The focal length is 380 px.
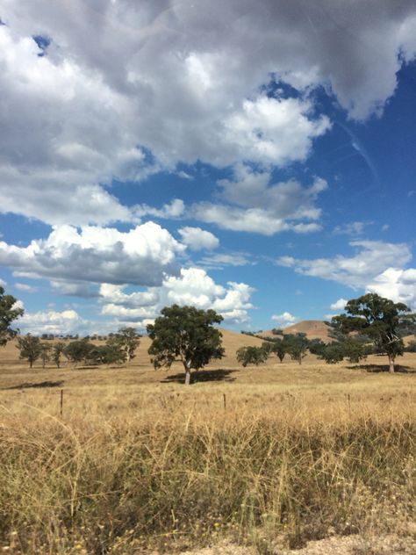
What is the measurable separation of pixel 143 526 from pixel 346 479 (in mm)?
3102

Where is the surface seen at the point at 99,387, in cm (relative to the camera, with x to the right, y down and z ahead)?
(-1085, 1103, 3806)

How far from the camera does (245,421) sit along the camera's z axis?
24.1ft

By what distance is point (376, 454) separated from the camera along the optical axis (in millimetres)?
6449

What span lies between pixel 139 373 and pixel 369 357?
43.9 metres

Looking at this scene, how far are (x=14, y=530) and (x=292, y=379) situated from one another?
44729mm

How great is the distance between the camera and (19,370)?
71438 mm

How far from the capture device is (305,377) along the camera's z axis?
158ft

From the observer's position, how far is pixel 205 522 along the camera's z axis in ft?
15.3

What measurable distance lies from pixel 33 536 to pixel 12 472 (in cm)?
138

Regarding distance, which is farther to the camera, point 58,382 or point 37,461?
point 58,382

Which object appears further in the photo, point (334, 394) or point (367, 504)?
point (334, 394)

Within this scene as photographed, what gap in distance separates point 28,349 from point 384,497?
278 feet

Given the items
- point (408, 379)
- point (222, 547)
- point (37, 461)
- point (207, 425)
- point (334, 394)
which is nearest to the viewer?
point (222, 547)

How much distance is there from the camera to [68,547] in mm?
3734

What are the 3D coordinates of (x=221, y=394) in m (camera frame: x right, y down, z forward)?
(1.08, 9.34, 30.31)

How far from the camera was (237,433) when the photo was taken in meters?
6.79

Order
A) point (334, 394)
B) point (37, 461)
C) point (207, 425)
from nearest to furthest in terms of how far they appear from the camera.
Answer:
point (37, 461), point (207, 425), point (334, 394)

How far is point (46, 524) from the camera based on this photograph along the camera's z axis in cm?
418

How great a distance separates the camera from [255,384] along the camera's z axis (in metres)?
41.9

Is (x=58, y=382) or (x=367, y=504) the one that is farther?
(x=58, y=382)

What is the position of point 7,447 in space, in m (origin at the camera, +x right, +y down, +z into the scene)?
(-2.99, 2.54, 5.68)

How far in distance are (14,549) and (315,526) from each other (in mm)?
3329
